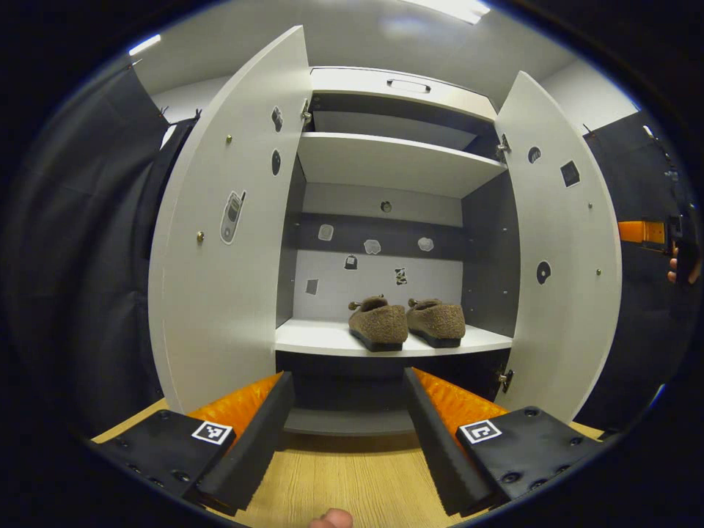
Question: whats closer to the camera the spot at (x=215, y=269) or the shoe cabinet located at (x=392, y=158)
Reply in plain English.
Answer: Pretty sure it's the spot at (x=215, y=269).

Question: Would you say the spot at (x=352, y=279) or the spot at (x=379, y=169) is farther from the camera? Reply in plain English.
Answer: The spot at (x=352, y=279).

Question: How much farther than the spot at (x=200, y=325) is the spot at (x=254, y=139) from the camera? Reply in plain English.
Answer: About 71 millimeters.

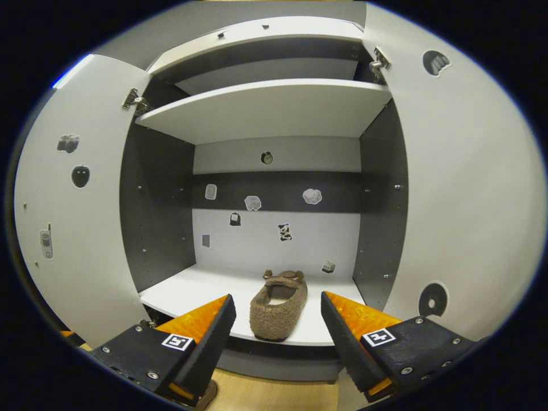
Question: whats closer to the camera the spot at (x=388, y=233) or the shelf located at (x=261, y=109)
Reply in plain English.
Answer: Pretty sure it's the spot at (x=388, y=233).

Question: Would you say the spot at (x=381, y=131) or the spot at (x=224, y=274) is farther from the camera? Reply in plain English.
Answer: The spot at (x=224, y=274).

